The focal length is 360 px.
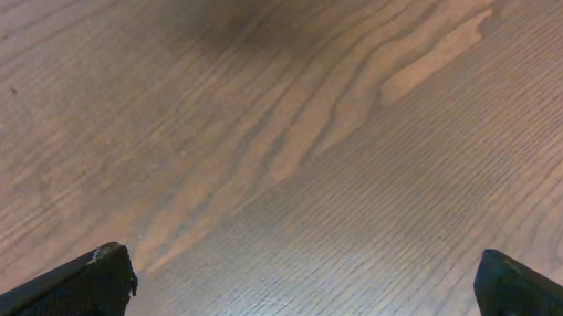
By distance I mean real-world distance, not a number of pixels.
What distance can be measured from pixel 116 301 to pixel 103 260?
0.045 ft

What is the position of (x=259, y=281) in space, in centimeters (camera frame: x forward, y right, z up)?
(27.5, -1.6, -9.3)

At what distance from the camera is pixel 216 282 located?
27.5 centimetres

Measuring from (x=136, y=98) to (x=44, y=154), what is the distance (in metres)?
0.081

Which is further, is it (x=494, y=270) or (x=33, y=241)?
(x=33, y=241)

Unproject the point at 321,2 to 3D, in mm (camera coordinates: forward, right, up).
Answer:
(285, 33, 126)

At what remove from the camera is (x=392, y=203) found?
10.87 inches

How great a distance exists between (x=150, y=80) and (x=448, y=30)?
243mm

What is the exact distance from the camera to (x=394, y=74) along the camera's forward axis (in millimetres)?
281

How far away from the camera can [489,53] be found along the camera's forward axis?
28.1 centimetres

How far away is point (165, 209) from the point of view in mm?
279

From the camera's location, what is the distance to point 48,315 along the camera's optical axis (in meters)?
0.072

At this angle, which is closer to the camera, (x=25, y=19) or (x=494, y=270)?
(x=494, y=270)

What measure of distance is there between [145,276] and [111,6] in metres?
0.214

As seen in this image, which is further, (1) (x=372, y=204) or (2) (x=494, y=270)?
(1) (x=372, y=204)

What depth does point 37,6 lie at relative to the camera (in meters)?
0.289

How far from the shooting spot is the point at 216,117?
28.2 centimetres

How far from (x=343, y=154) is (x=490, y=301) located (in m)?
0.197

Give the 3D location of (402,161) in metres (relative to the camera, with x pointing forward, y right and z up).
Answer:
(0.278, 0.095, -0.003)

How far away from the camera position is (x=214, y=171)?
0.280 meters

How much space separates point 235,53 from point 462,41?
185 mm
